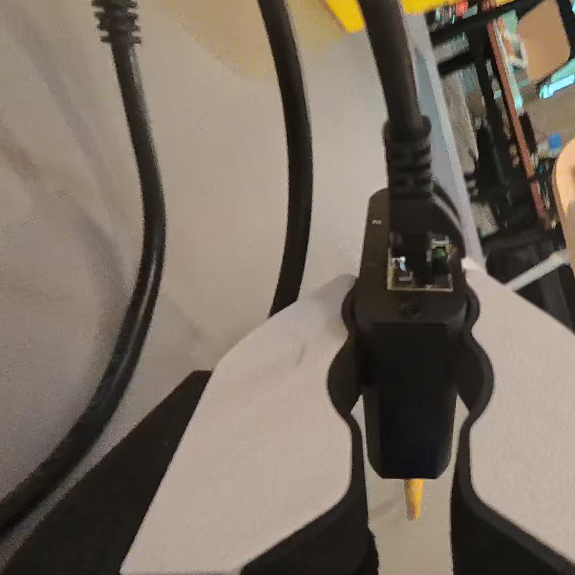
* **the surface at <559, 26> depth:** 241.3 centimetres
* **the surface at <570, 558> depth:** 5.5 centimetres
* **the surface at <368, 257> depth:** 11.0 centimetres
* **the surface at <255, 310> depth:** 21.0 centimetres
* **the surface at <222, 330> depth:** 19.1 centimetres
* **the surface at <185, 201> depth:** 19.7 centimetres
